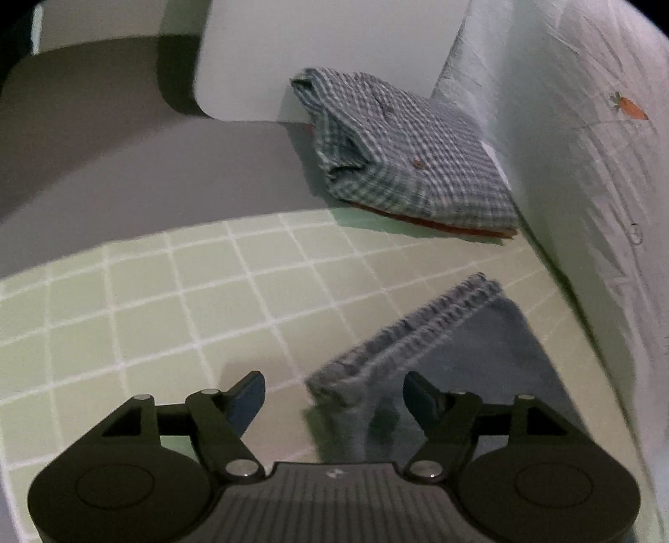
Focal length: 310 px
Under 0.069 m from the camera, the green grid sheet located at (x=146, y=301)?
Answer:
No.
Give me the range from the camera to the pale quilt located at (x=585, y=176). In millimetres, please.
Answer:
295 mm.
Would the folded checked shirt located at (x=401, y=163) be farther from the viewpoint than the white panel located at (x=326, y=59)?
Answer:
No.
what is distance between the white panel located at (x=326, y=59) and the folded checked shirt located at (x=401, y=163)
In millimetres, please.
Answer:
218 mm.
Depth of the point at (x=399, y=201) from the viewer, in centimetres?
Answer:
25.9 cm.
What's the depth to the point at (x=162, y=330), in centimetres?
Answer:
16.3 cm.
